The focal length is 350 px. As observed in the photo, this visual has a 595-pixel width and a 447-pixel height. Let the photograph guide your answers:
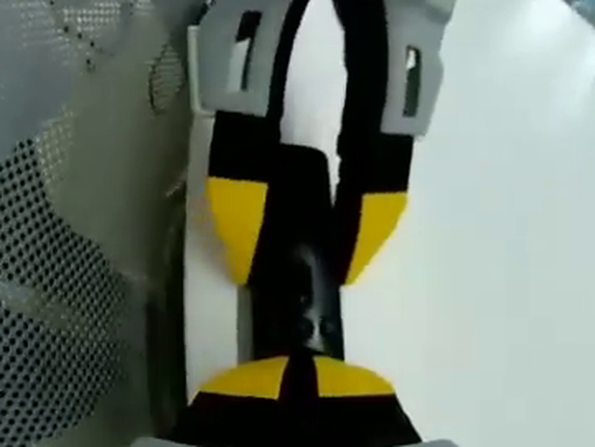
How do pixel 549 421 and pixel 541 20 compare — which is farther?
pixel 541 20

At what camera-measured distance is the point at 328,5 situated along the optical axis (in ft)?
0.77

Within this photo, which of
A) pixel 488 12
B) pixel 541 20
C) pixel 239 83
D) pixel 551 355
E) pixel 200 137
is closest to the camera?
pixel 239 83

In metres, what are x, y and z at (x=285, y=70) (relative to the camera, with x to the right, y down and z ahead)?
(-0.004, -0.050, 0.106)

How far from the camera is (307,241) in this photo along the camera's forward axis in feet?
0.47

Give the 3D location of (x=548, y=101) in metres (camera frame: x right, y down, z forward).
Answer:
(0.281, -0.128, 0.298)

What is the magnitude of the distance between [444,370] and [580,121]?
1.238ft

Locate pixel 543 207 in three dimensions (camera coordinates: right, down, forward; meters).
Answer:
(0.195, -0.008, 0.229)

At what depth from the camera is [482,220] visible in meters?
0.20

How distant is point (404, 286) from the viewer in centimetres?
17.1

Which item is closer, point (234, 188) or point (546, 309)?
point (234, 188)

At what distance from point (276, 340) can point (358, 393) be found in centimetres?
4.9

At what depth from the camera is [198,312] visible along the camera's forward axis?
0.442 ft

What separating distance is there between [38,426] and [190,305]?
10.0 cm

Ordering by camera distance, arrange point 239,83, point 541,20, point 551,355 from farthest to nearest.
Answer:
point 541,20, point 551,355, point 239,83

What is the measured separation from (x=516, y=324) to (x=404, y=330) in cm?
8.8

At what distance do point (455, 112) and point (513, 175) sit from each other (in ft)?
0.22

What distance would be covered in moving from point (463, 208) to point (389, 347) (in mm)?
100

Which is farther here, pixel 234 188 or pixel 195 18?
pixel 195 18

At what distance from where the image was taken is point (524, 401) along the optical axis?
0.17 m

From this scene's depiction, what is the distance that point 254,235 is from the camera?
12.1cm

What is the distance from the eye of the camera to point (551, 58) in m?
0.36

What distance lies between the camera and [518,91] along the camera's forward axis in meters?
0.28
